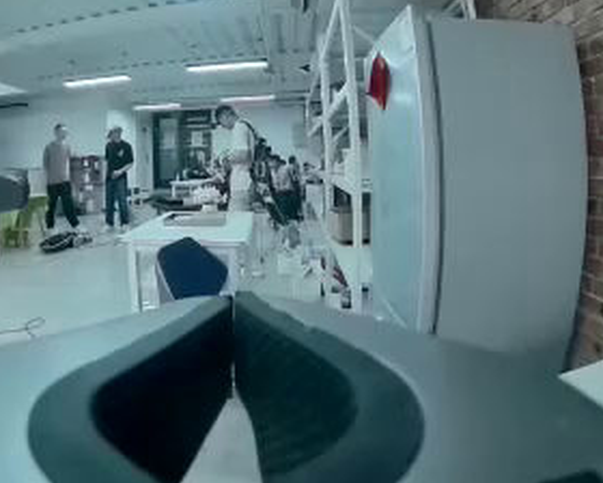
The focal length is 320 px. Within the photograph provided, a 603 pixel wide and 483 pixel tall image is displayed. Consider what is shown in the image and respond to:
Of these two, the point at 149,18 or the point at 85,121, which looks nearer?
the point at 149,18

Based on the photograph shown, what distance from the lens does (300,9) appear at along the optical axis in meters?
2.561

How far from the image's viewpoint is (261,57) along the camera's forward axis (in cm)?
381.1

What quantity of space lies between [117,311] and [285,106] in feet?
10.438

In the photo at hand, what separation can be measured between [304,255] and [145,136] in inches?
100.38

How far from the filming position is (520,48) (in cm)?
72.0

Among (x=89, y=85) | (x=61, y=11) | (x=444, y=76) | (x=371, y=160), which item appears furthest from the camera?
(x=89, y=85)

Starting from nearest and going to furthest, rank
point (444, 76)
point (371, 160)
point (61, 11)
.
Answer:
point (444, 76) → point (371, 160) → point (61, 11)

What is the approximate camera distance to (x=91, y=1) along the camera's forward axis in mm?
2221

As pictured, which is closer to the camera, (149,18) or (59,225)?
(149,18)

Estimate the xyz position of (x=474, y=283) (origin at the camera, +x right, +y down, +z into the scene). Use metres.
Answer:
(0.451, 0.124, 0.859)

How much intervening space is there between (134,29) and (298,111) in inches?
92.25

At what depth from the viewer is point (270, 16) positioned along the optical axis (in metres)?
3.045

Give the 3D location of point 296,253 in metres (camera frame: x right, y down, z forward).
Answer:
(-0.051, 0.119, 3.277)

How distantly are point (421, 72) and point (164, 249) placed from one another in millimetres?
1029

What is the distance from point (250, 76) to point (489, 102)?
3.701 m

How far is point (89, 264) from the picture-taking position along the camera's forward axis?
10.335 ft

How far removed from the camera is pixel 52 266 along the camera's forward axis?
2.940 m

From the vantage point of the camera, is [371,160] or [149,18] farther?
[149,18]

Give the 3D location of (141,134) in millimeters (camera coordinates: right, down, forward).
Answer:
(-2064, -1310, 3679)

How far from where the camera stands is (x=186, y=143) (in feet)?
12.406

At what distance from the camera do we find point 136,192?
12.541 ft

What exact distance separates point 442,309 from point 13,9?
167.99 inches
